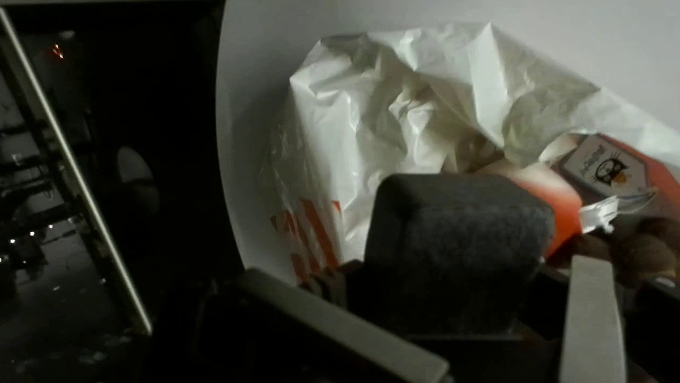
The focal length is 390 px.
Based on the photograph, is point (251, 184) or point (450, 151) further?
point (251, 184)

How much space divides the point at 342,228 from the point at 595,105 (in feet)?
0.57

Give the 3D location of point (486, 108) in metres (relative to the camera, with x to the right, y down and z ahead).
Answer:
(0.084, -0.047, 0.225)

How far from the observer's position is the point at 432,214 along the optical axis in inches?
4.15

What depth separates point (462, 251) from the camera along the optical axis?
111mm

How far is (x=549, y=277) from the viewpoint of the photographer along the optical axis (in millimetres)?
121

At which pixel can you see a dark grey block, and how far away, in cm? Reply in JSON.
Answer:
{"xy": [457, 244], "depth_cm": 11.0}

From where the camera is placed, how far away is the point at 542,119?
0.21 meters

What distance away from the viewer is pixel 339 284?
4.47 inches

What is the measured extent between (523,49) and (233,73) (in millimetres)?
354

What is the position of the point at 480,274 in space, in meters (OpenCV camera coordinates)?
(0.041, 0.024, 0.115)

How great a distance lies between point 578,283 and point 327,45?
9.58 inches

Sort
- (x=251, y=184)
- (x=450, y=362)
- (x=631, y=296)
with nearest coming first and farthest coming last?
(x=450, y=362) < (x=631, y=296) < (x=251, y=184)

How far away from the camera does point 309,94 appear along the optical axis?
0.948 ft

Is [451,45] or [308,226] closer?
[451,45]

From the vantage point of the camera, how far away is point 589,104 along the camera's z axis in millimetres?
199

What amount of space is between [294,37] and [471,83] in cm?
23.8

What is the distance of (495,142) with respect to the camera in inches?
8.88
